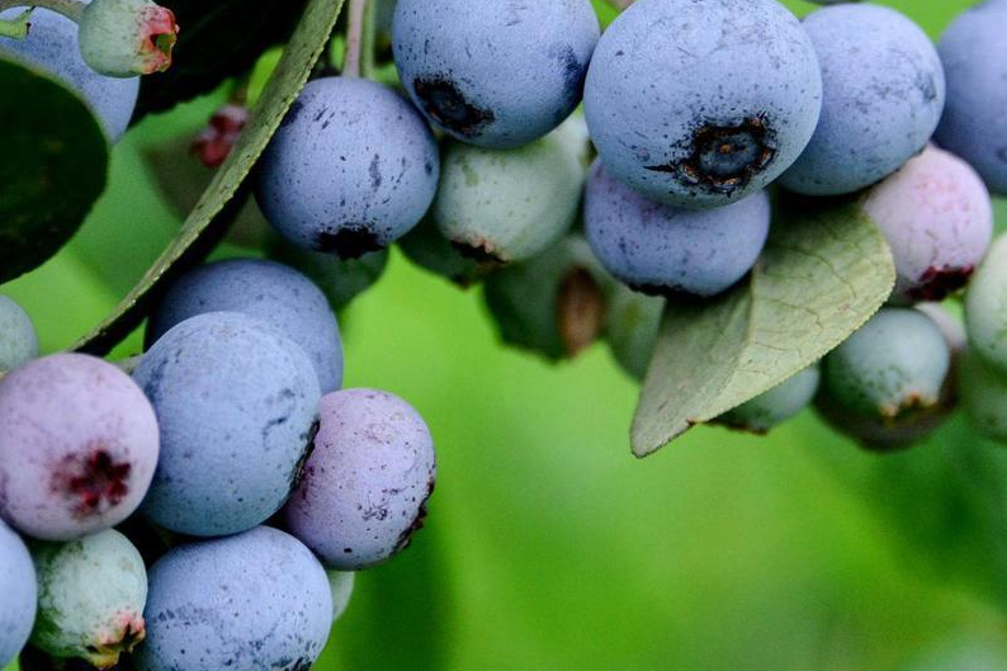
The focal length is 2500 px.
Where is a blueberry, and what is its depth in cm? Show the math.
Pixel: (703, 94)
Endpoints: (594, 138), (812, 48)
Span in pixels = √((812 − 594)² + (138 − 48)²) = 236 px
Physical span ≈ 1.5 cm
Depth = focal length × physical span ÷ span in pixels = 2500 × 1.5 ÷ 236 = 15.9 cm
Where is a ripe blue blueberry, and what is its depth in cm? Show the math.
Pixel: (226, 423)
Endpoints: (211, 534), (239, 313)
Span in pixels = √((239 − 211)² + (534 − 313)²) = 223 px
Physical span ≈ 1.4 cm
Depth = focal length × physical span ÷ span in pixels = 2500 × 1.4 ÷ 223 = 15.7 cm
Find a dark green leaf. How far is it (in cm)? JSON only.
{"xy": [247, 142], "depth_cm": 17.0}
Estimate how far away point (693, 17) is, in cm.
16.3
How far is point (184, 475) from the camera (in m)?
0.152
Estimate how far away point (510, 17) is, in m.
0.169
